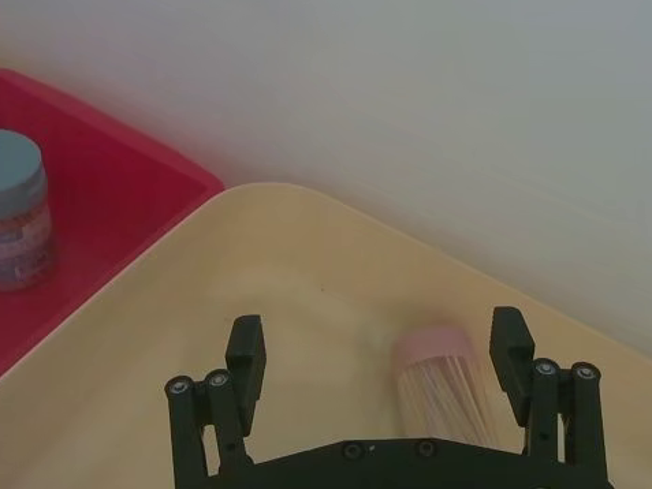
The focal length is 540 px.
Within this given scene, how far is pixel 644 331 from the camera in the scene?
0.967 ft

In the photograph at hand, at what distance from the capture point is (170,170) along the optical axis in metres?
0.31

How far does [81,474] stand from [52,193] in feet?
0.62

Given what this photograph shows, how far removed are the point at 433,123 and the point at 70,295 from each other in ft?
0.75

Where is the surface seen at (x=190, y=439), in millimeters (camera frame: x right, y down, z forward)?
(-33, 48, 136)

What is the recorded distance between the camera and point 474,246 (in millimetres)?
313

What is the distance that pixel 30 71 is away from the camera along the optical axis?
1.261 feet

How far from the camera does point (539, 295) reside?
31.5 centimetres

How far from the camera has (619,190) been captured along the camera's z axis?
0.25 meters

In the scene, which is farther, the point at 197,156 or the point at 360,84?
the point at 197,156

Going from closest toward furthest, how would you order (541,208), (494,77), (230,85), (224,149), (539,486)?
(539,486), (494,77), (541,208), (230,85), (224,149)

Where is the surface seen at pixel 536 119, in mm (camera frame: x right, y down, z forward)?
(102, -61, 252)

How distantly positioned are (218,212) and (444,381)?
0.546ft

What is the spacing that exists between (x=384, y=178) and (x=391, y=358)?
112 millimetres

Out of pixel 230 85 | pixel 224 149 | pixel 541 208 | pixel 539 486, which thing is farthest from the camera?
pixel 224 149

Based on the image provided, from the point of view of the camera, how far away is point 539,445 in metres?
0.13

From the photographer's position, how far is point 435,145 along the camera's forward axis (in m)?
0.29

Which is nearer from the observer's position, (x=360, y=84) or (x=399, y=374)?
(x=360, y=84)

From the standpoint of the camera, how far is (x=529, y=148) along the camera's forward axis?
26.2cm

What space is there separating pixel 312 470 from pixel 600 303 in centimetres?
24.7

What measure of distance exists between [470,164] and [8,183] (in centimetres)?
22.9

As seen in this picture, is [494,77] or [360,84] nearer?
[494,77]

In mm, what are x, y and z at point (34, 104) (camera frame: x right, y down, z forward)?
(-176, -85, 330)
